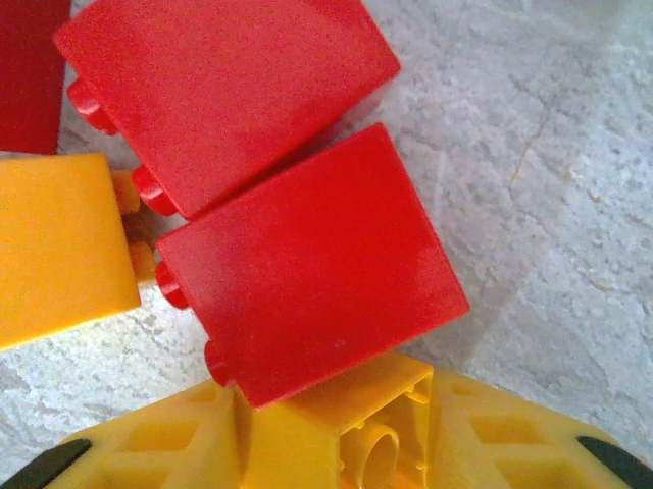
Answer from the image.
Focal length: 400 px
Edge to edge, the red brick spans 4 centimetres.
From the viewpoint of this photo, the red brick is 6 centimetres away.
